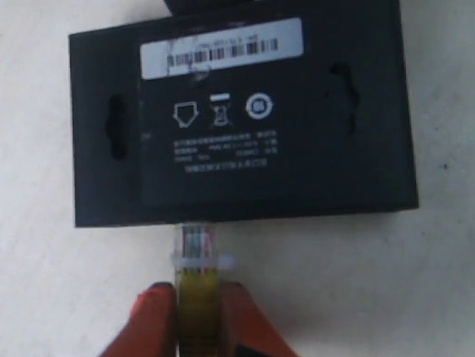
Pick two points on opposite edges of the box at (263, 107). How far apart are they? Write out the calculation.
Real span ~ 8.0 cm
Opposite edges: (72, 119), (408, 99)
Span in pixels = sqrt((408 - 72)**2 + (119 - 99)**2) = 337 px
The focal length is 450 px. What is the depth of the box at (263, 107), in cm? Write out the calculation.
Distance from the camera = focal length * real span / span in pixels = 450 * 8.0 / 337 = 10.7 cm
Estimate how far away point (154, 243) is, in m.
0.14
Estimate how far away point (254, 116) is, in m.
0.10
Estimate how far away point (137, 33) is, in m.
0.11
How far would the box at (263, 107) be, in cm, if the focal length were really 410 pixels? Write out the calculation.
Distance from the camera = focal length * real span / span in pixels = 410 * 8.0 / 337 = 9.7 cm
